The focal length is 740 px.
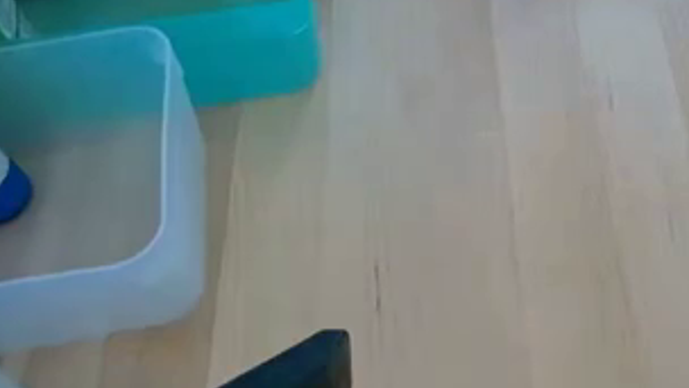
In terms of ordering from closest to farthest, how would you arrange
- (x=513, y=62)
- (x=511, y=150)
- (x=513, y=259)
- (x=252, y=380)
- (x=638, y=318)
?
1. (x=252, y=380)
2. (x=638, y=318)
3. (x=513, y=259)
4. (x=511, y=150)
5. (x=513, y=62)

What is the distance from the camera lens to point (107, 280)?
30.3 centimetres

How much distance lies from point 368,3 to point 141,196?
0.169 m

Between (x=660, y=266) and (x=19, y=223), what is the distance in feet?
1.025

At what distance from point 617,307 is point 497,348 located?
58 millimetres

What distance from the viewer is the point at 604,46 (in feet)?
1.296

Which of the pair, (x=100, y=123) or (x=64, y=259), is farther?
(x=100, y=123)

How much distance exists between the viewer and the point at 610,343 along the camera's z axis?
0.303 metres

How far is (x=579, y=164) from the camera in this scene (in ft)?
1.168

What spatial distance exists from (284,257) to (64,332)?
99 mm

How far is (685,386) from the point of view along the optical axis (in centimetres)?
28.6

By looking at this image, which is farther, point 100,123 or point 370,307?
point 100,123

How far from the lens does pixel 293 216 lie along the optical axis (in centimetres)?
36.9

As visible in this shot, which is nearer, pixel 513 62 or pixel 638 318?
pixel 638 318

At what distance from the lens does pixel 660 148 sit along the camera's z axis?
1.156 ft

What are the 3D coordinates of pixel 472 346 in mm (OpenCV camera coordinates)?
(56, 67, 315)

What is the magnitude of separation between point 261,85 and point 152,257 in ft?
0.448

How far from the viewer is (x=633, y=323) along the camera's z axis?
0.305 metres

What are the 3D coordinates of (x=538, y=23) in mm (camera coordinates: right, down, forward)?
(111, -97, 412)

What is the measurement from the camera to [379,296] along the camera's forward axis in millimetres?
337

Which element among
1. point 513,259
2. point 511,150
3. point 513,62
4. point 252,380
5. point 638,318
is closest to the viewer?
point 252,380

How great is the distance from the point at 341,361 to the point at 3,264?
32.5cm

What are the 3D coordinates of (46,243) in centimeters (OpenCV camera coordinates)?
(-14.1, 2.5, 38.5)
